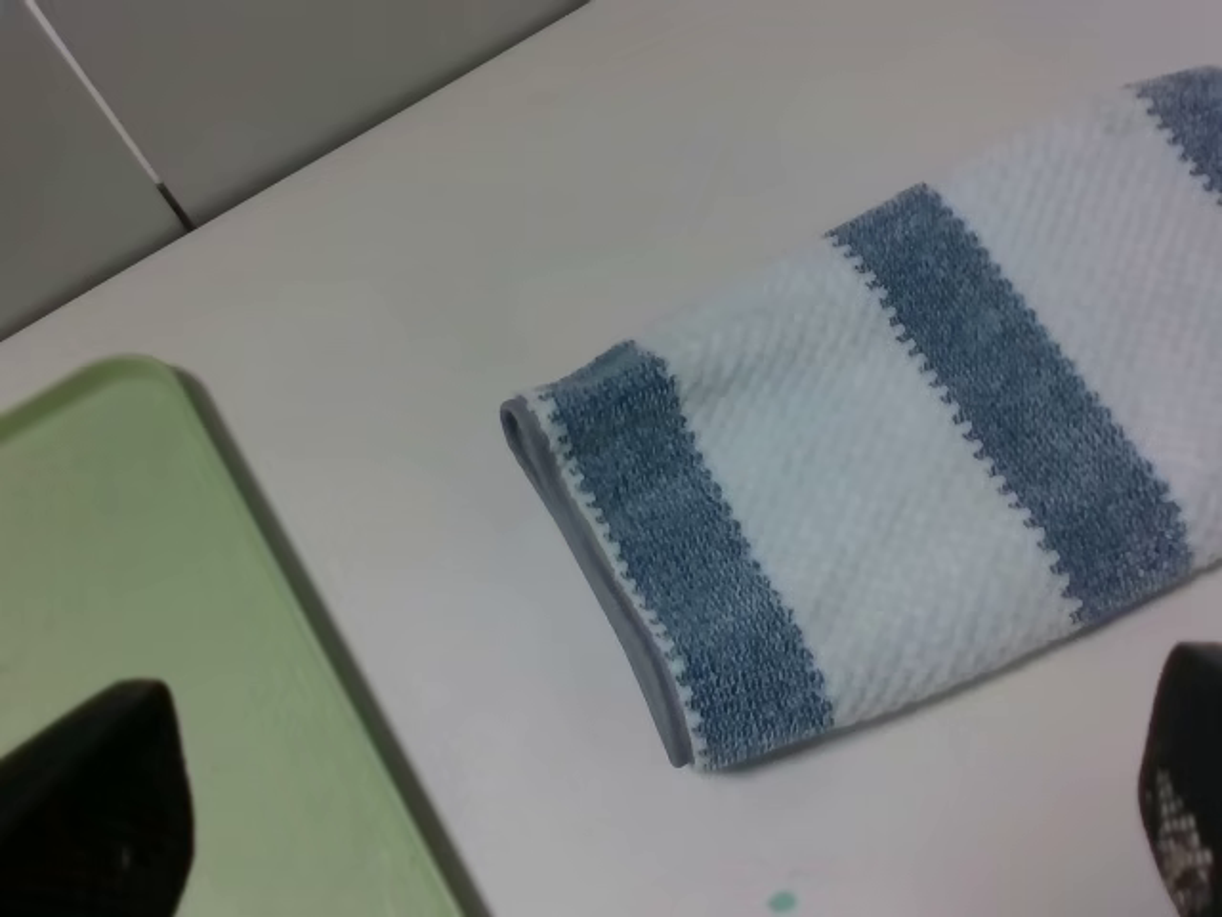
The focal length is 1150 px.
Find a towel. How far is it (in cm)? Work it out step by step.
Pixel: (919, 453)
Endpoints: (848, 222), (1057, 640)
Apparent size = sqrt((1057 - 848)**2 + (640 - 222)**2) = 467 px
Real size ~ 17.6 cm
Depth = focal length * real size / apparent size = 1150 * 17.6 / 467 = 43.3 cm
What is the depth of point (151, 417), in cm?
52.9
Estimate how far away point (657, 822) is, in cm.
41.1
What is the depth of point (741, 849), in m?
0.402
